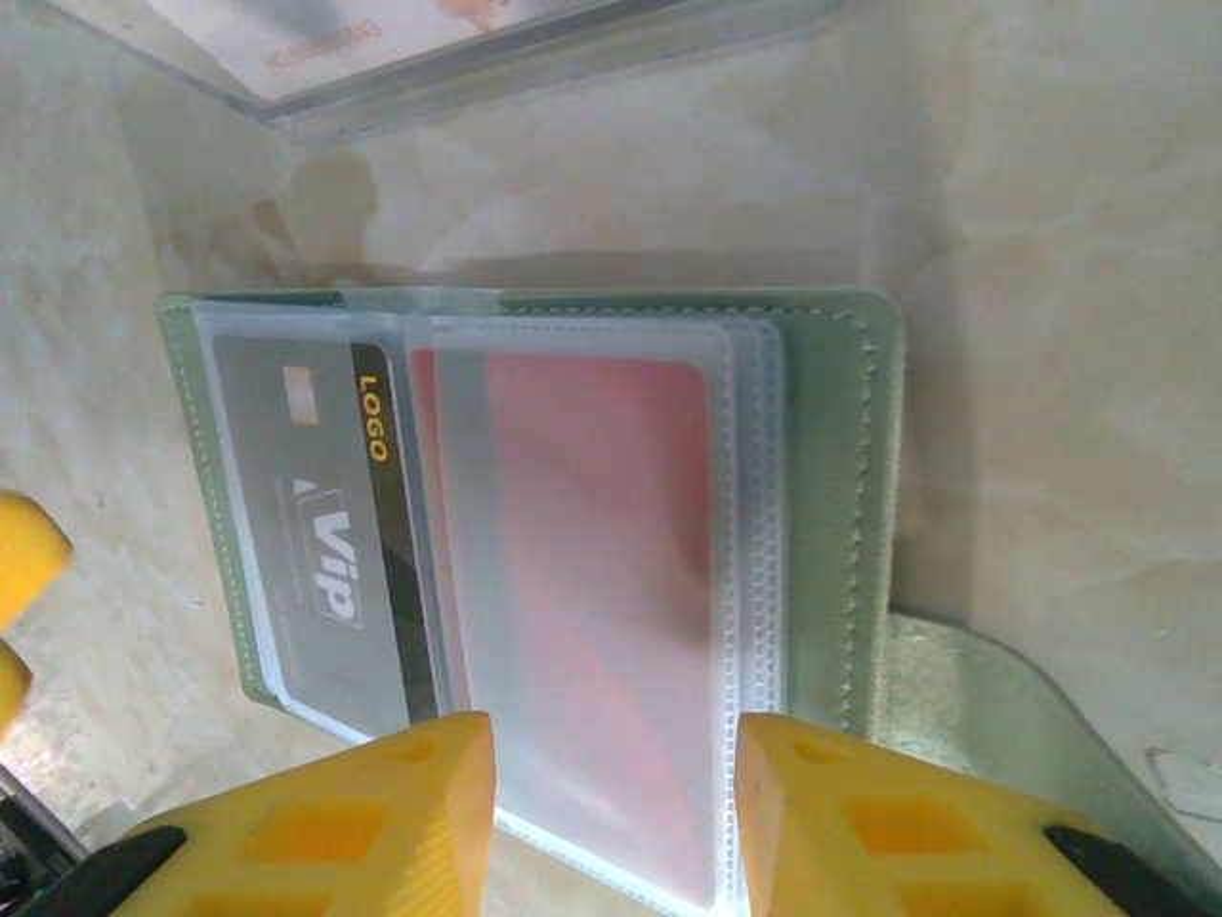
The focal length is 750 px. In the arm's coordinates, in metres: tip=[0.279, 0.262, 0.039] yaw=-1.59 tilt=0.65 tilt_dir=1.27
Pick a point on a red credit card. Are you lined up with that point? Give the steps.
Red credit card: pixel (594, 593)
Going straight down, the gripper lands at: (683, 691)
Error right in the image ~ -0.015 m
Error up in the image ~ 0.012 m
Image right, in the arm's axes = (cos(yaw), sin(yaw)) = (cos(-1.59), sin(-1.59)) = (-0.019, -1.000)
Image up, in the arm's axes = (-sin(yaw), cos(yaw)) = (1.000, -0.019)
Move = error right * image right + error up * image up = -0.015 * (-0.019, -1.000) + 0.012 * (1.000, -0.019) = (0.012, 0.015) m
Goal = tip + move = (0.279, 0.262) + (0.012, 0.015) = (0.291, 0.277) m
Distance to move = sqrt(0.012**2 + 0.015**2) = 0.019 m
Lined up (within 0.02 m)? 0.019 < 0.02, so yes
